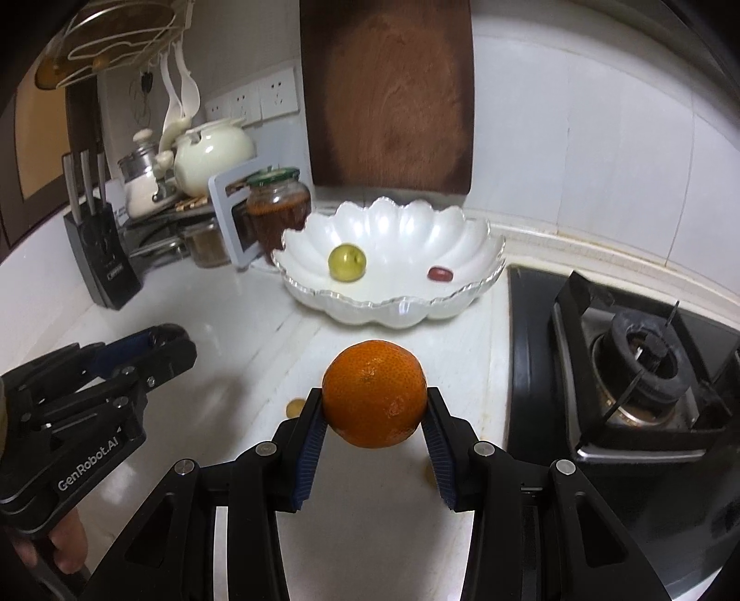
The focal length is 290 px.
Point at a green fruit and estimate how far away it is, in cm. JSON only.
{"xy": [348, 261], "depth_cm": 34.2}
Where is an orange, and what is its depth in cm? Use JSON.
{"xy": [373, 389], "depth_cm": 10.0}
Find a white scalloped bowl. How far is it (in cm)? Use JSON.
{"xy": [402, 241], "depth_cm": 43.7}
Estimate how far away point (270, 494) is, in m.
0.061
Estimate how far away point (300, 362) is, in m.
0.278
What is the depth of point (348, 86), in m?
0.324
